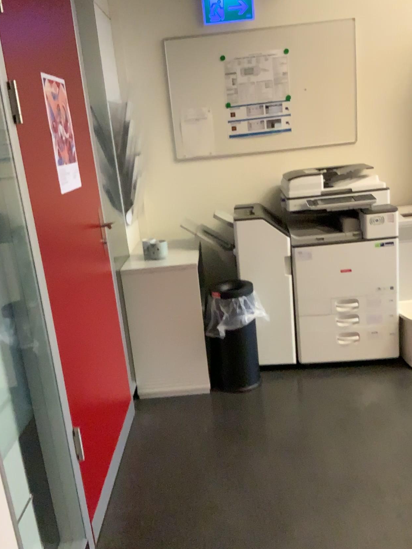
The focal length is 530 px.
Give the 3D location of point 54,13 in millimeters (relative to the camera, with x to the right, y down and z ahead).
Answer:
(-586, -1005, 2047)

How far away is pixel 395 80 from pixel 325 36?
20.8 inches

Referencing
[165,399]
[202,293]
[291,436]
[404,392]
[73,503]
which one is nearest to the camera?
[73,503]

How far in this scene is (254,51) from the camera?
335cm

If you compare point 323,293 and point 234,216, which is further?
point 234,216

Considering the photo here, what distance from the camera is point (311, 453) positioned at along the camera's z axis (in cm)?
236

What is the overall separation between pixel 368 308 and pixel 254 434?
1038 mm

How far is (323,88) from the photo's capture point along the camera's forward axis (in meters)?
3.40

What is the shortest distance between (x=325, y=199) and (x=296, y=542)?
196cm

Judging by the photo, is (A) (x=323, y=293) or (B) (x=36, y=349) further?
(A) (x=323, y=293)

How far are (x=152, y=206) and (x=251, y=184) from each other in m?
0.69

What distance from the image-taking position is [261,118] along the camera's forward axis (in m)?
3.46

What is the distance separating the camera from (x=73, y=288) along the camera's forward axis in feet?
6.77

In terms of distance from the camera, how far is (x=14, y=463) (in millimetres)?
1535

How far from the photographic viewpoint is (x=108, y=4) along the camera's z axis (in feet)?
10.3

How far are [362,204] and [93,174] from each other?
1574 millimetres

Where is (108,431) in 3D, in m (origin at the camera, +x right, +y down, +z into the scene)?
(-0.41, 0.66, 2.24)

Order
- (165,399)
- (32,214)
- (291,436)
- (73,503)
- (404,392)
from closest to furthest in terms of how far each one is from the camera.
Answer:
(32,214) → (73,503) → (291,436) → (404,392) → (165,399)

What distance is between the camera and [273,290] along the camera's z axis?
10.0 feet

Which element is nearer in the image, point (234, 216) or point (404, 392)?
point (404, 392)

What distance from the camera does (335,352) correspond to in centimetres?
314

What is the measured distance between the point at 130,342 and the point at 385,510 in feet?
5.06

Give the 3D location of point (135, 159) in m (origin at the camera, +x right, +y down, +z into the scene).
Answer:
(-0.47, -0.76, 3.52)
